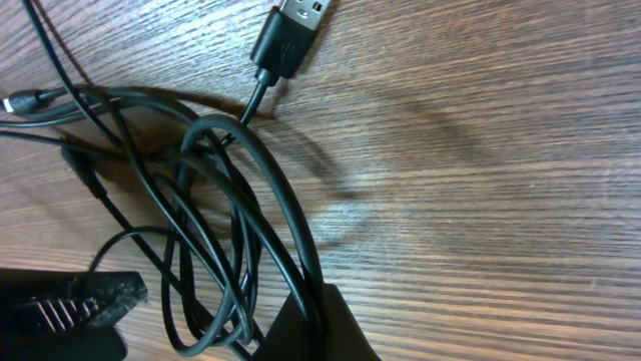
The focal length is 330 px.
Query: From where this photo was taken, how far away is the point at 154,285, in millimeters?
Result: 220
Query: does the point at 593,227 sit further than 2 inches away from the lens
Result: Yes
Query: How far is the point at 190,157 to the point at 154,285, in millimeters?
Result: 142
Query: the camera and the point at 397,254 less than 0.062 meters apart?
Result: No
